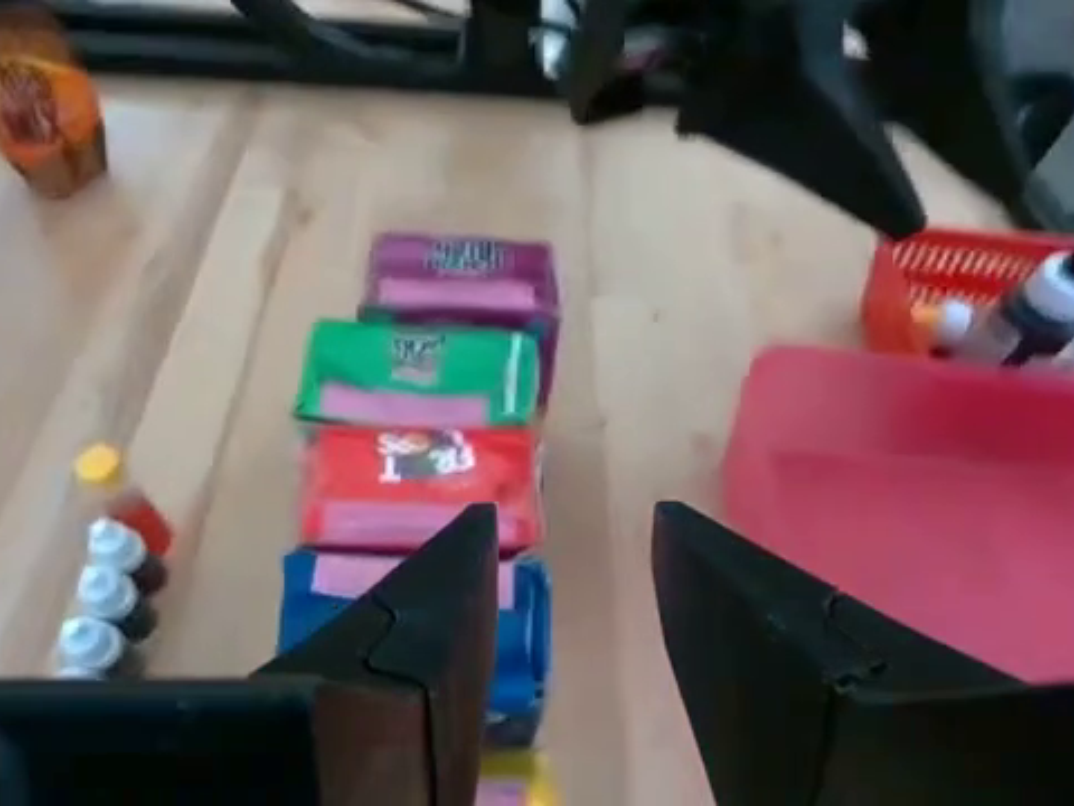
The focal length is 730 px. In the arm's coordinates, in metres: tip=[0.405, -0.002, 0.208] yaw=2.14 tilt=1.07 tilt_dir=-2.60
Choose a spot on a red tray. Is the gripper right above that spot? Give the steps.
Red tray: at (994, 500)
Where the gripper would land: (528, 720)
Gap right in the picture ~ 0.246 m
Gap up in the picture ~ 0.143 m
Picture right, in the arm's axes = (cos(yaw), sin(yaw)) = (cos(2.14), sin(2.14)) = (-0.539, 0.842)
Picture up, in the arm's axes = (-sin(yaw), cos(yaw)) = (-0.842, -0.539)
Move = gap right * picture right + gap up * picture up = 0.246 * (-0.539, 0.842) + 0.143 * (-0.842, -0.539) = (-0.253, 0.130) m
Goal = tip + move = (0.405, -0.002) + (-0.253, 0.130) = (0.152, 0.128) m
Length of the move = sqrt((-0.253)**2 + 0.130**2) = 0.284 m
Lined up (within 0.02 m)? 0.284 >= 0.02, so no
